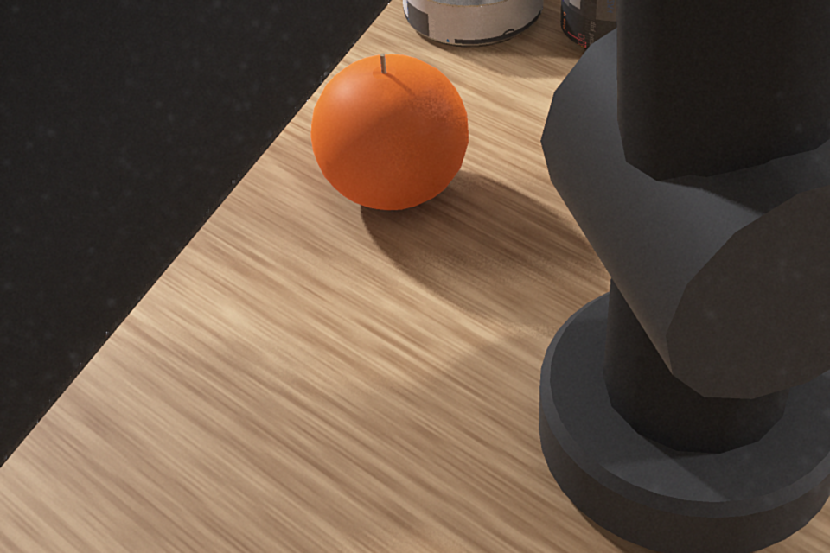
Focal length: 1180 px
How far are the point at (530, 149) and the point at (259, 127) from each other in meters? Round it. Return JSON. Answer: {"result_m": 0.43}
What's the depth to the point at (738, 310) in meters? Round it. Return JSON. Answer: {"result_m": 0.36}
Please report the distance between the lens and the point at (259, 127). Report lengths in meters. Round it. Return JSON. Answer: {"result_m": 0.20}
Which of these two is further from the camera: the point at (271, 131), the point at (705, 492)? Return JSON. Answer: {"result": "point at (705, 492)"}
